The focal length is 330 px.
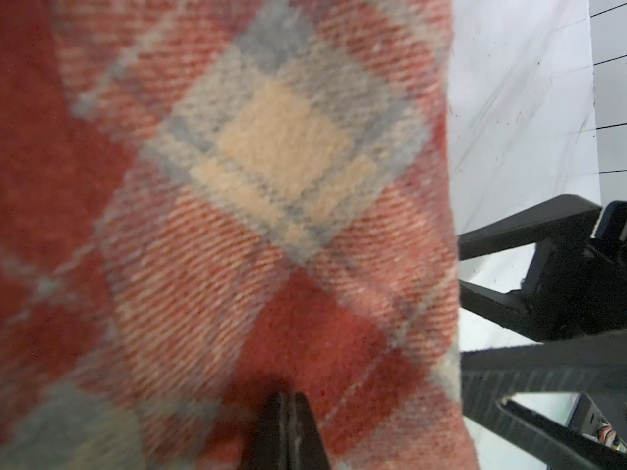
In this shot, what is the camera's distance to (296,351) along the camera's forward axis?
0.305 ft

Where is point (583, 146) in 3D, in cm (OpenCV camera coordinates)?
(27.4, -8.6, 36.8)

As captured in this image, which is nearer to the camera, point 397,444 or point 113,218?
point 113,218

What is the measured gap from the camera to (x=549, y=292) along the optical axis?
17.0 cm

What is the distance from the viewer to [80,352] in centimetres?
6.3

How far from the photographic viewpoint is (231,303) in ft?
0.26

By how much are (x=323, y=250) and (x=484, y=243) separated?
4.11 inches

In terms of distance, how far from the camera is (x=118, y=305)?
64 millimetres

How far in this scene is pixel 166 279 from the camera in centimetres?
6.8

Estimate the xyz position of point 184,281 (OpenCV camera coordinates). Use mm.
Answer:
(-28, 10, 71)

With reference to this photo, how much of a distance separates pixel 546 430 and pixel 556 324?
82 millimetres

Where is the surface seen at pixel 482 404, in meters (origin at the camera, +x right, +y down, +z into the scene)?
(0.052, 0.049, 0.113)

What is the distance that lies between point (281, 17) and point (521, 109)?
9.78 inches

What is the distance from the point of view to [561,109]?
0.32 meters

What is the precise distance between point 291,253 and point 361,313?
0.090ft

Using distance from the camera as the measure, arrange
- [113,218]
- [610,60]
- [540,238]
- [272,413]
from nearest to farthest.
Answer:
[113,218] → [272,413] → [540,238] → [610,60]

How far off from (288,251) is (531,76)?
0.888ft

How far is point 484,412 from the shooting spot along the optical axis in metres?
0.11

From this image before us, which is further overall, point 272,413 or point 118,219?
point 272,413

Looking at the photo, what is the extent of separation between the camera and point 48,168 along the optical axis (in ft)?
0.16

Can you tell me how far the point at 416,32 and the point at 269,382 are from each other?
0.276 ft

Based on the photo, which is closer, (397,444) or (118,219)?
(118,219)

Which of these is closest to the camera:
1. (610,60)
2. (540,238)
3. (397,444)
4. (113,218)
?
(113,218)
